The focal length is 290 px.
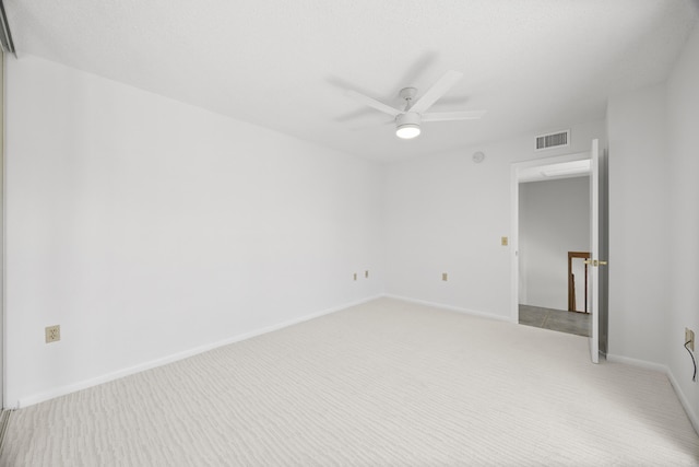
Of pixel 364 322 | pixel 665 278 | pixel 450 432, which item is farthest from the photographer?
pixel 364 322

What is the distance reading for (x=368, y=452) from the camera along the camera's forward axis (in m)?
1.60

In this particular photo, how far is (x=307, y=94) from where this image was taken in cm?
268

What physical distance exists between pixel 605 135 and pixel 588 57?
1.49 meters

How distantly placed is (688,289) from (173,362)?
409 centimetres

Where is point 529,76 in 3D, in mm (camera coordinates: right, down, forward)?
(1434, -1255, 2338)

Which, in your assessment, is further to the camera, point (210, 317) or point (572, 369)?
point (210, 317)

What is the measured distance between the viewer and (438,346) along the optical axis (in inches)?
122

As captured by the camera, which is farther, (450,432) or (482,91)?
(482,91)

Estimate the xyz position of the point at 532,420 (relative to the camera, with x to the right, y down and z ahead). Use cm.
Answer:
(116, 119, 186)

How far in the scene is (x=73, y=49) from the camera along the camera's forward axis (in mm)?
2023

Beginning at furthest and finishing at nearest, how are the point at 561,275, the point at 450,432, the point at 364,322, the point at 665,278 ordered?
the point at 561,275, the point at 364,322, the point at 665,278, the point at 450,432

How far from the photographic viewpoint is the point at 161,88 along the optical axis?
2.55m

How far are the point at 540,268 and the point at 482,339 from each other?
168 inches

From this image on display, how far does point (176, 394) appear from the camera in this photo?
2.18 m

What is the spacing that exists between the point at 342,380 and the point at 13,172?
9.18ft

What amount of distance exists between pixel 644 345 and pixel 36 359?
15.9 feet

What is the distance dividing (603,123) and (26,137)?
5.32m

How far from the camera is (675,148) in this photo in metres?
2.24

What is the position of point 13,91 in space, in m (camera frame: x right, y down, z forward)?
(-2.31, -0.98, 2.01)

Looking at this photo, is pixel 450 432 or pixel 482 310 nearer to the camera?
pixel 450 432

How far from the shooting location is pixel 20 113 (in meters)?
2.04

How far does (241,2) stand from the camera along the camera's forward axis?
161 centimetres
